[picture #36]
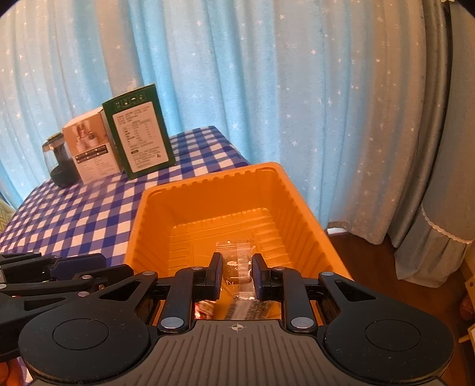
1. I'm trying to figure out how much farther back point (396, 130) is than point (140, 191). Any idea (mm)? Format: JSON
{"result_mm": 302}
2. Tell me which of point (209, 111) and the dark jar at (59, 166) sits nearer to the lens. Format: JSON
{"result": "dark jar at (59, 166)"}
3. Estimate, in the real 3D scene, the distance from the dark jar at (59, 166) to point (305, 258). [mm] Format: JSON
{"result_mm": 730}
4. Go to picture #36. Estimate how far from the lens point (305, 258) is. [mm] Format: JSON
{"result_mm": 235}
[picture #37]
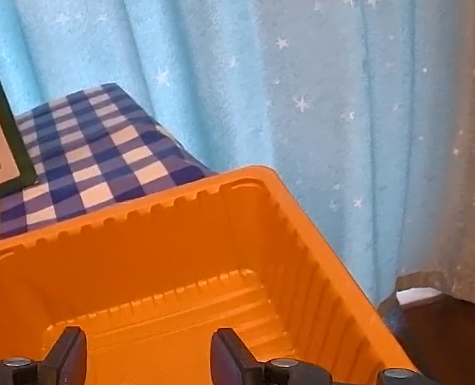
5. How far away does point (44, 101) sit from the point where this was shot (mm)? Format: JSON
{"result_mm": 785}
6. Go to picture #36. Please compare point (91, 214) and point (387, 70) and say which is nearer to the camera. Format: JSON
{"result": "point (91, 214)"}
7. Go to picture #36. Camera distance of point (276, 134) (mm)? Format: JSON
{"result_mm": 827}
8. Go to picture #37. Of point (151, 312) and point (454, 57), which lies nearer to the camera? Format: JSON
{"result": "point (151, 312)"}
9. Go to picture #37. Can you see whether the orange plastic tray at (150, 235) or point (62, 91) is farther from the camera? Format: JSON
{"result": "point (62, 91)"}
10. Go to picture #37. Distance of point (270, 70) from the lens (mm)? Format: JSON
{"result_mm": 860}
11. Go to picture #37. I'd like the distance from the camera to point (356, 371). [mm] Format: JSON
{"result_mm": 239}
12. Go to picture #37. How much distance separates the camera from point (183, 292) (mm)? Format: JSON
{"result_mm": 367}
